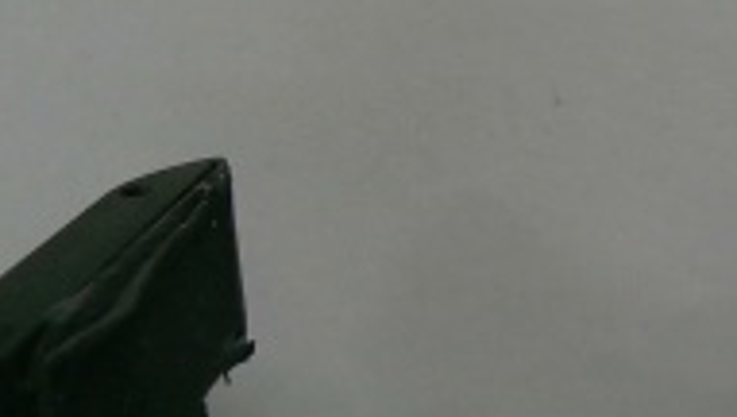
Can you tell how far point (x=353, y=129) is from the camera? 14.9 centimetres.
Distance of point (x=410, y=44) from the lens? 15.6 centimetres.
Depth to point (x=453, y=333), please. 13.0 centimetres.
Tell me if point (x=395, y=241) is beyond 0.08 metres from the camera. Yes.
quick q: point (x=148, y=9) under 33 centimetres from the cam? Yes.
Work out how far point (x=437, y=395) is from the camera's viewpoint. 12.6 centimetres.
